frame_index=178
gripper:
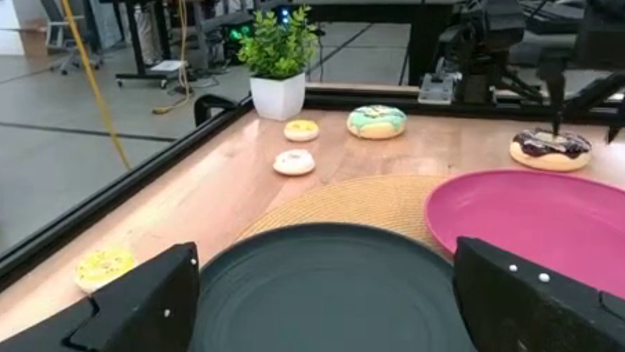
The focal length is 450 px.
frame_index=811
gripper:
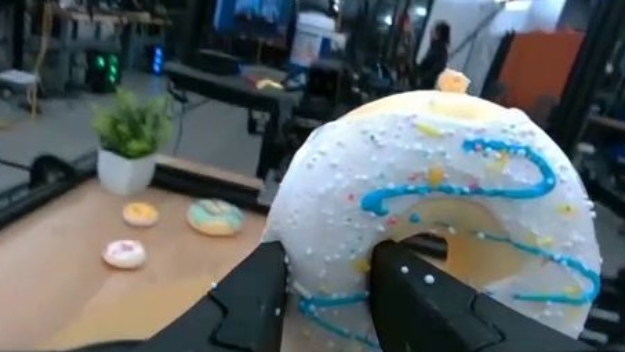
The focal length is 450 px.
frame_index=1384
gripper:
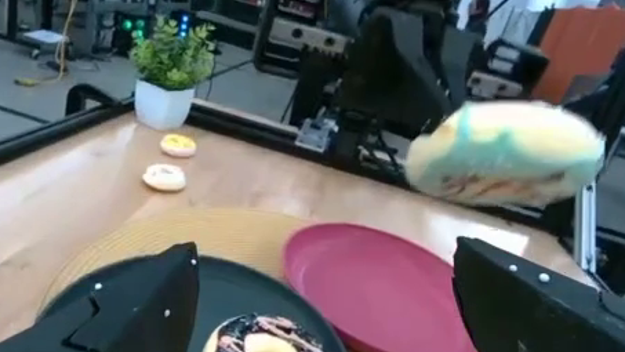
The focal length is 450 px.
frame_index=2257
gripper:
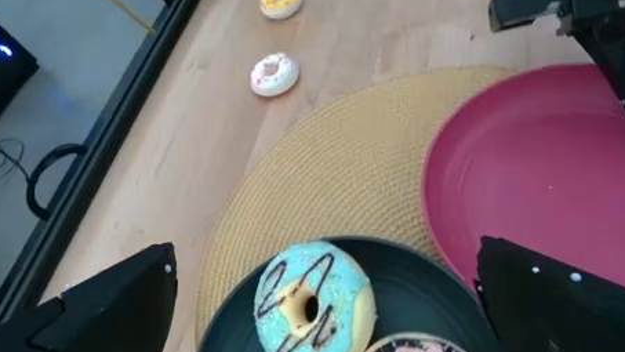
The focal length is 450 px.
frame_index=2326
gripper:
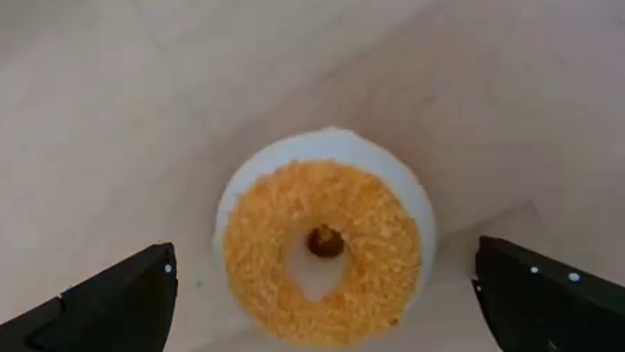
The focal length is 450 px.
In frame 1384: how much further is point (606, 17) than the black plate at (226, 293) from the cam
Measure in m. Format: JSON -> {"answer_m": 3.245}
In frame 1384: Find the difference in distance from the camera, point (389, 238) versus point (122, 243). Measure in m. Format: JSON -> {"answer_m": 0.109}
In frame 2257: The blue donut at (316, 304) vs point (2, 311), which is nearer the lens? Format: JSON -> {"answer": "blue donut at (316, 304)"}
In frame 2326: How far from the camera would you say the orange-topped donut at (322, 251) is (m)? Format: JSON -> {"answer_m": 0.092}
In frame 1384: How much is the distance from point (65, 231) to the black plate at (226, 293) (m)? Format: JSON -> {"answer_m": 0.165}
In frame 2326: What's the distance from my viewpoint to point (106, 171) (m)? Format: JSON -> {"answer_m": 0.109}
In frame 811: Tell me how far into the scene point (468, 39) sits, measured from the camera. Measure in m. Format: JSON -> {"answer_m": 4.501}
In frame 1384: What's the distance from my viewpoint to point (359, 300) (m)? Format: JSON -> {"answer_m": 0.406}
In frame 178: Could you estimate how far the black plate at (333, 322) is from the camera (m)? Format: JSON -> {"answer_m": 0.302}
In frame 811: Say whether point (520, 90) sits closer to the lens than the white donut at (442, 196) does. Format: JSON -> {"answer": false}
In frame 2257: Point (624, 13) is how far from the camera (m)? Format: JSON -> {"answer_m": 0.273}
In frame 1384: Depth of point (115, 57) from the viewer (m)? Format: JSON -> {"answer_m": 4.633}
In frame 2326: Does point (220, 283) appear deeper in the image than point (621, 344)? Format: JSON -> {"answer": true}
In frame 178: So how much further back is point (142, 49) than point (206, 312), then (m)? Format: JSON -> {"answer_m": 4.288}
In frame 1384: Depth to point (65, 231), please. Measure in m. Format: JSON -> {"answer_m": 0.387}
